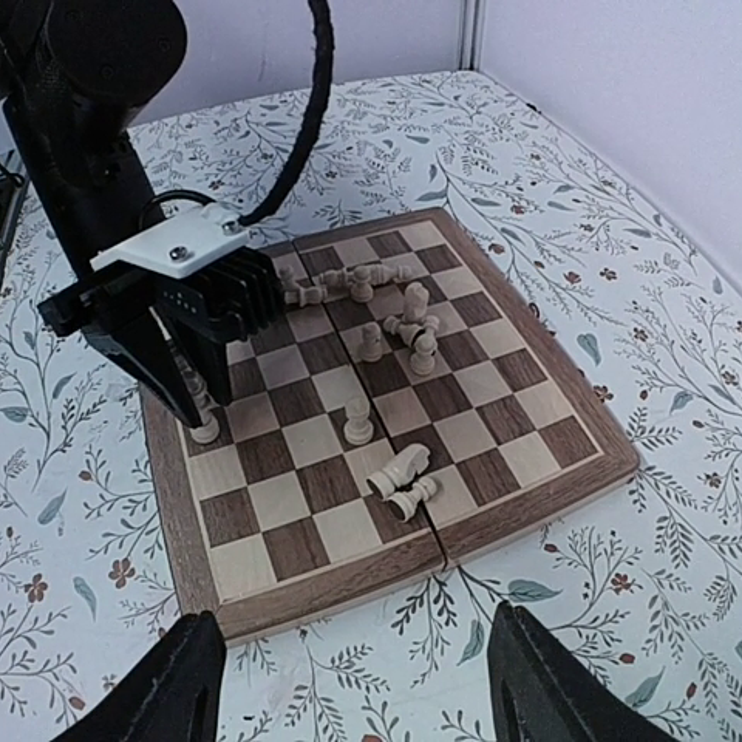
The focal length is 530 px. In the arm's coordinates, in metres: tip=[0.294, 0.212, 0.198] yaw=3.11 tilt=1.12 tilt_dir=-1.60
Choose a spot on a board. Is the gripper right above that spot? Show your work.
Board: pixel (279, 537)
Going straight down, the gripper lands at: (355, 693)
Offset right in the picture ≈ -0.040 m
Offset up in the picture ≈ 0.084 m
Picture right, in the arm's axes = (cos(yaw), sin(yaw)) = (cos(3.11), sin(3.11)) = (-1.000, 0.032)
Picture up, in the arm's axes = (-sin(yaw), cos(yaw)) = (-0.032, -1.000)
Move = offset right × picture right + offset up × picture up = -0.040 × (-1.000, 0.032) + 0.084 × (-0.032, -1.000) = (0.037, -0.085) m
New position = tip + move = (0.294, 0.212) + (0.037, -0.085) = (0.331, 0.127) m
Distance to move = √(0.037² + (-0.085)²) = 0.093 m
Lined up (within 0.02 m)? 0.093 ≥ 0.02, so no
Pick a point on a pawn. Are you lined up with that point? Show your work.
Pawn: pixel (368, 351)
Going straight down, the gripper lands at: (355, 693)
Offset right in the picture ≈ 0.014 m
Offset up in the picture ≈ 0.206 m
Picture right, in the arm's axes = (cos(yaw), sin(yaw)) = (cos(3.11), sin(3.11)) = (-1.000, 0.032)
Picture up, in the arm's axes = (-sin(yaw), cos(yaw)) = (-0.032, -1.000)
Move = offset right × picture right + offset up × picture up = 0.014 × (-1.000, 0.032) + 0.206 × (-0.032, -1.000) = (-0.021, -0.206) m
New position = tip + move = (0.294, 0.212) + (-0.021, -0.206) = (0.273, 0.006) m
Distance to move = √((-0.021)² + (-0.206)²) = 0.207 m
Lined up (within 0.02 m)? 0.207 ≥ 0.02, so no
